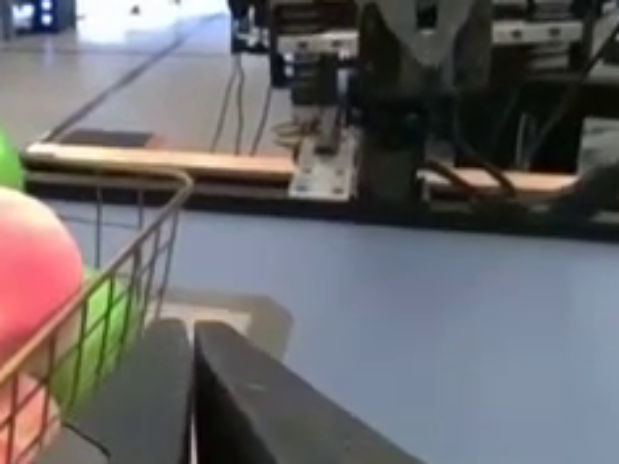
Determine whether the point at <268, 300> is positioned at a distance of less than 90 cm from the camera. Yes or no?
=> yes
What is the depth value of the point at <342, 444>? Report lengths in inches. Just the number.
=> 2.9
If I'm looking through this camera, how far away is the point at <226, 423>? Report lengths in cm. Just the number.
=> 8.6
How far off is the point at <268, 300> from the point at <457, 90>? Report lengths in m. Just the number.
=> 0.191
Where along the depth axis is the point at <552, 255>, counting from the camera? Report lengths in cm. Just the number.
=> 71.3
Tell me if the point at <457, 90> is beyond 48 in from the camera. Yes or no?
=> no
